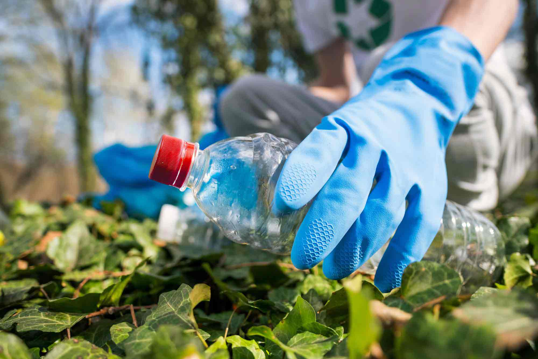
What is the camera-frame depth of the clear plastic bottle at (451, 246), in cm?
37.6
